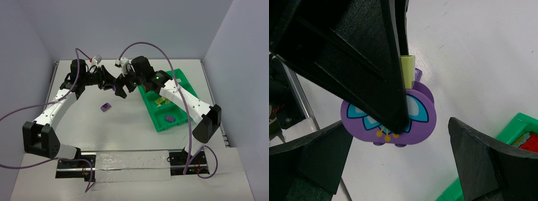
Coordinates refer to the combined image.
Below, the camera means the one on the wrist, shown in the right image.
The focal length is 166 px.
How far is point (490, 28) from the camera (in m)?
0.397
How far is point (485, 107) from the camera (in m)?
0.380
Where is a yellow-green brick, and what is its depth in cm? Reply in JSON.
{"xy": [407, 69], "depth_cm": 9.8}
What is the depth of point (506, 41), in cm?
38.8
